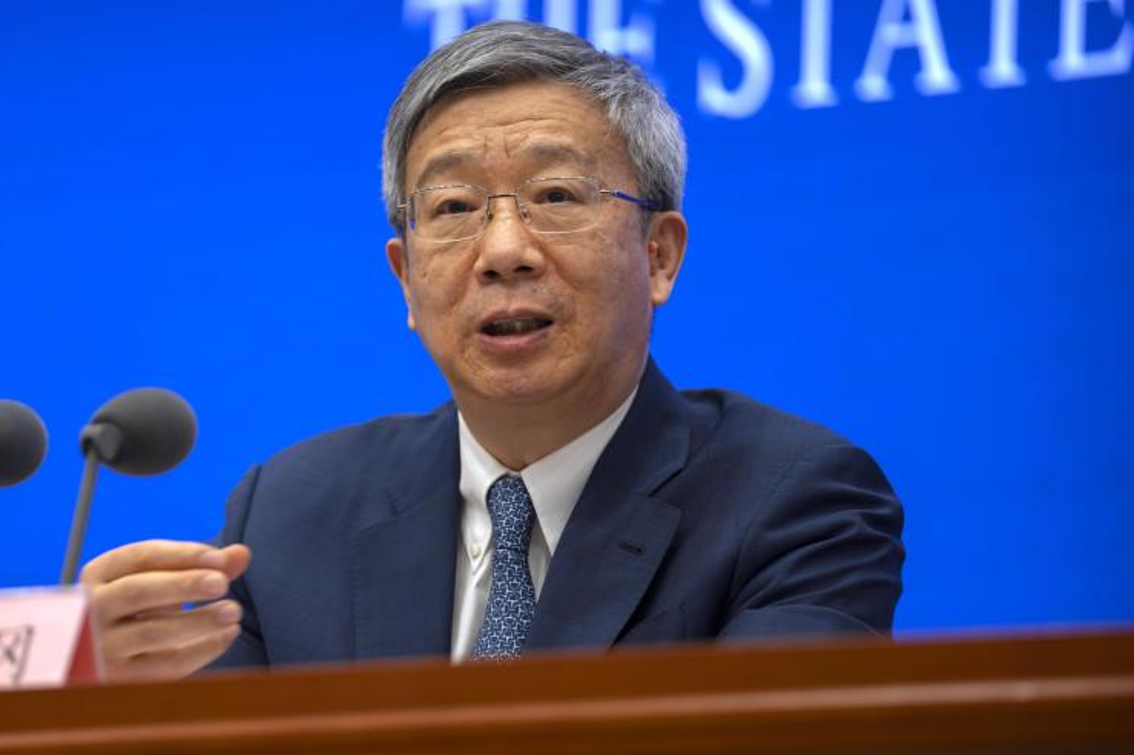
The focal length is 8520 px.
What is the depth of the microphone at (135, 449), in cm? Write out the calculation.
Edges: (198, 427), (58, 581)
Actual span across the line of sight ≈ 11.0 cm
Span in the image = √((198 − 58)² + (581 − 427)²) = 208 px
Distance = focal length × actual span / span in the image = 8520 × 11.0 / 208 = 450.6 cm
